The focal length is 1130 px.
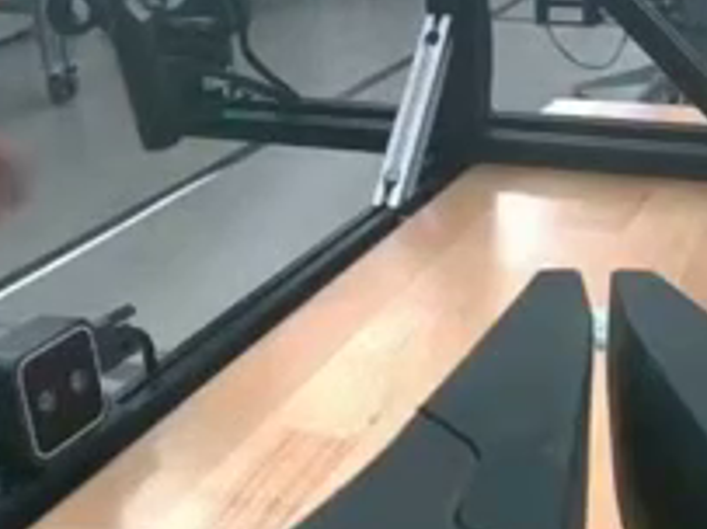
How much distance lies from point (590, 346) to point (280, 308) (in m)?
0.518

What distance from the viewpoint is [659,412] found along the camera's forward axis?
84 millimetres

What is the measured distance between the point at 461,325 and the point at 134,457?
175 millimetres

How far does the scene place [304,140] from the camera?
88.6cm

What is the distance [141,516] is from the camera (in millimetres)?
446

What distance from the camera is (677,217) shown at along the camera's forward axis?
0.690 metres

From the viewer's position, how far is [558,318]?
91 mm

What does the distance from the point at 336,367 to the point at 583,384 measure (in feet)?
1.528

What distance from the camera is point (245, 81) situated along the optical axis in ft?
2.975

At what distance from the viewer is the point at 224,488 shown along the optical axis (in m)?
0.458

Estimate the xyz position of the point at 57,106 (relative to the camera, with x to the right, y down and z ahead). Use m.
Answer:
(-1.069, -0.591, 4.263)

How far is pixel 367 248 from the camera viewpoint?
0.686 metres

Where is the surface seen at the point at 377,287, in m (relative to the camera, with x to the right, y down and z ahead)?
(0.015, 0.011, 0.625)

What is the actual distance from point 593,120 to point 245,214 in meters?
2.332

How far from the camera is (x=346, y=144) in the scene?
34.20 inches

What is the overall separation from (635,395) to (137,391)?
445 mm

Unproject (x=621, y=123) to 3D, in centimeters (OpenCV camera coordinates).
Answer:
(19.7, -10.3, 80.6)
